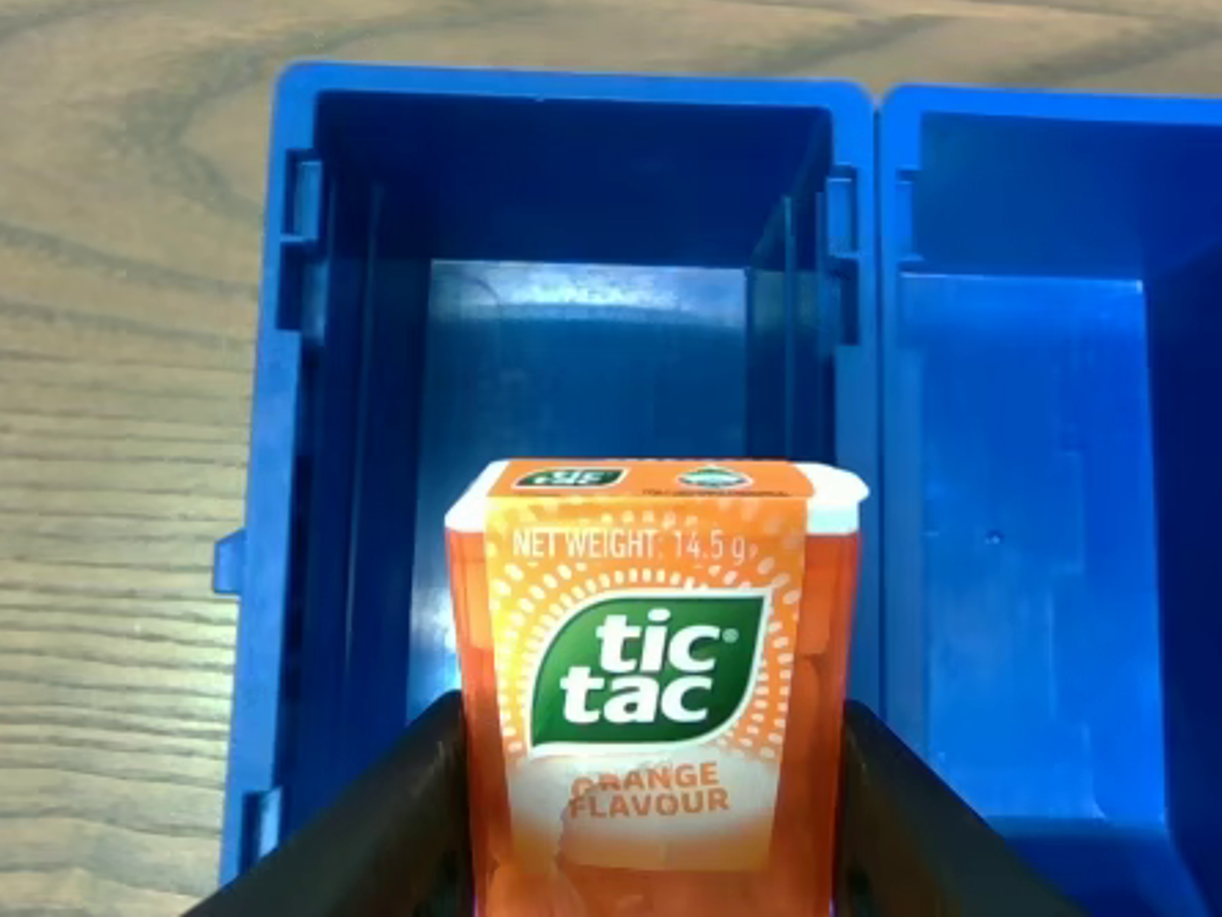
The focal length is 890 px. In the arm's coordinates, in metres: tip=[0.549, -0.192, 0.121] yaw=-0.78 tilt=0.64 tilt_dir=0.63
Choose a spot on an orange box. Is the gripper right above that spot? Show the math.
Orange box: pixel (649, 572)
Going straight down, the gripper lands at: (636, 754)
Gap right in the image ≈ -0.001 m
Gap up in the image ≈ 0.019 m
Image right, in the arm's axes = (cos(yaw), sin(yaw)) = (cos(-0.78), sin(-0.78)) = (0.711, -0.703)
Image up, in the arm's axes = (-sin(yaw), cos(yaw)) = (0.703, 0.711)
Move = gap right * image right + gap up * image up = -0.001 * (0.711, -0.703) + 0.019 * (0.703, 0.711) = (0.013, 0.014) m
Target = tip + move = (0.549, -0.192) + (0.013, 0.014) = (0.562, -0.178) m
Distance to move = sqrt(0.013^2 + 0.014^2) = 0.019 m
Lined up (within 0.02 m)? 0.019 < 0.02, so yes
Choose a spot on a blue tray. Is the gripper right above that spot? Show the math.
Blue tray: pixel (1157, 366)
Going straight down, the gripper lands at: (636, 754)
Gap right in the image ≈ 0.133 m
Gap up in the image ≈ 0.073 m
Image right, in the arm's axes = (cos(yaw), sin(yaw)) = (cos(-0.78), sin(-0.78)) = (0.711, -0.703)
Image up, in the arm's axes = (-sin(yaw), cos(yaw)) = (0.703, 0.711)
Move = gap right * image right + gap up * image up = 0.133 * (0.711, -0.703) + 0.073 * (0.703, 0.711) = (0.146, -0.042) m
Target = tip + move = (0.549, -0.192) + (0.146, -0.042) = (0.695, -0.234) m
Distance to move = sqrt(0.146^2 + (-0.042)^2) = 0.152 m
Lined up (within 0.02 m)? 0.152 >= 0.02, so no
